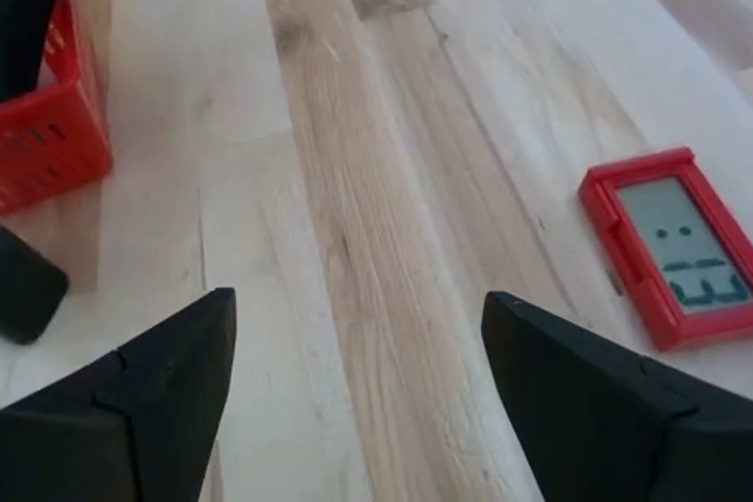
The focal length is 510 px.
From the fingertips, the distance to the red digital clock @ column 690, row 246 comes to 11.7 centimetres.
